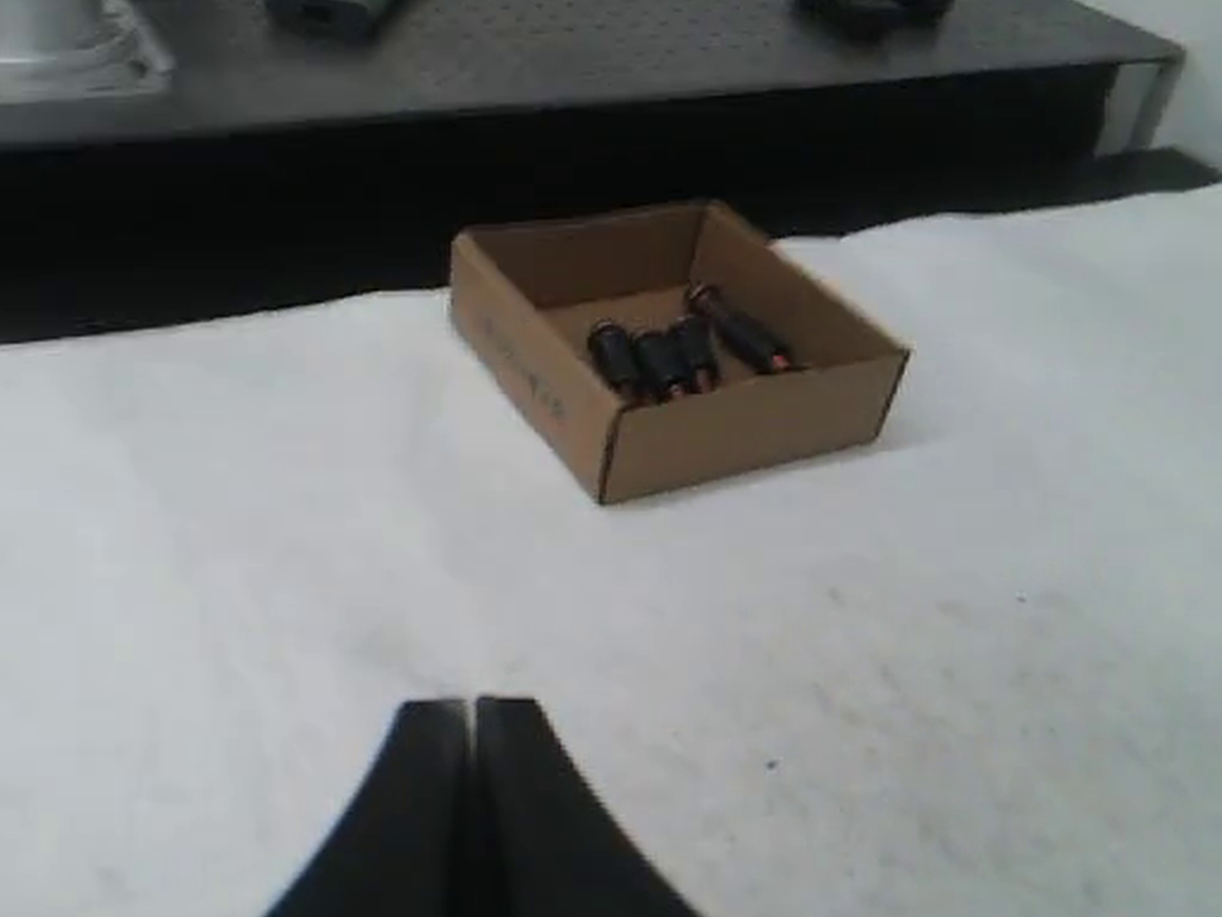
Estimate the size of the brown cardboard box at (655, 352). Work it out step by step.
Real size ≈ 16.6 cm
Opposite edges: (492, 371), (876, 327)
Apparent size = √((876 − 492)² + (371 − 327)²) = 387 px
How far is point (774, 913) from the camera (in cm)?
33.7
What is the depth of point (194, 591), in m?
0.416
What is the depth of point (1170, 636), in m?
0.437
